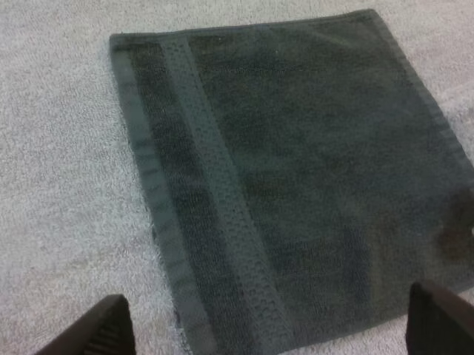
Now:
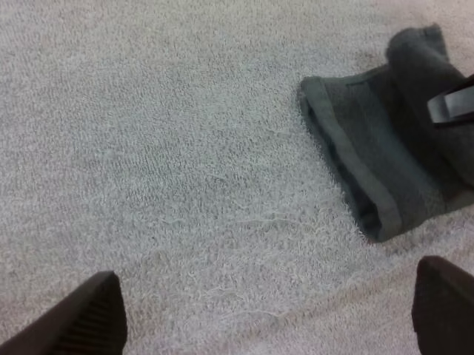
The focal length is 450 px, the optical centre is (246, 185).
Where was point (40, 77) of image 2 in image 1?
[50, 88]
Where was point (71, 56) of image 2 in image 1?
[74, 67]
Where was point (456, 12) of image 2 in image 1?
out of view
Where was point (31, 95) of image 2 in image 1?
[44, 104]
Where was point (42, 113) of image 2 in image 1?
[55, 117]
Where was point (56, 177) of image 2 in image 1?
[72, 168]
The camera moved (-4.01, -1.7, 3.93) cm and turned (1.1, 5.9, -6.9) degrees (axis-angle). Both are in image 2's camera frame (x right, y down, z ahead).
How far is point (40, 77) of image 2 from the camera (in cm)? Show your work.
In image 1: (50, 88)
Lens distortion: small
Corrected for the turn = (50, 88) rotated by (-1.1, -5.9, 6.9) degrees = (7, 66)
Disparity in x = 7 - 40 = -33 px
Pixels from centre = 7 - 246 = -239 px
Depth = (focal length * move right - pixels from centre * move ahead) / disparity = (450 * (-4.01) - (-239) * 3.93) / (-33) = (-1804.5 - (-939.27)) / (-33) = -865.23 / (-33) = 26.2 cm
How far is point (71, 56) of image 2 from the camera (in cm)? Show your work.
In image 1: (74, 67)
Lens distortion: small
Corrected for the turn = (74, 67) rotated by (-1.1, -5.9, 6.9) degrees = (36, 48)
Disparity in x = 36 - 71 = -35 px
Pixels from centre = 36 - 246 = -210 px
Depth = (focal length * move right - pixels from centre * move ahead) / disparity = (450 * (-4.01) - (-210) * 3.93) / (-35) = (-1804.5 - (-825.3)) / (-35) = -979.2 / (-35) = 28.0 cm
